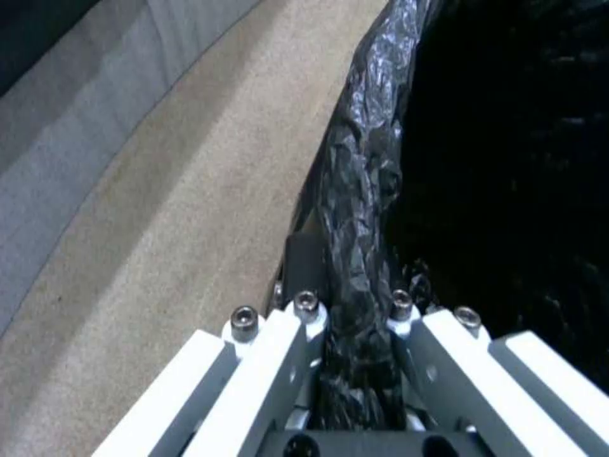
Question: Camera distance of the spot at <550, 157>, in cm? Leave out the unit.
Answer: 20.2

Question: Say which is more distant from the camera: the spot at <554, 58> or the spot at <27, 160>.
Answer: spot at <27, 160>

Question: Which is nearest the camera out of the spot at <186, 69> and the spot at <590, 29>?
Answer: spot at <590, 29>

Question: Does the camera see the spot at <16, 419> from a shorter distance than the spot at <566, 35>? Return a boolean.
Answer: false

Question: Could you tell me how far apart the spot at <590, 29> and the spot at <566, 35> really are, in cm? Leave out the unit.
Answer: 1.0

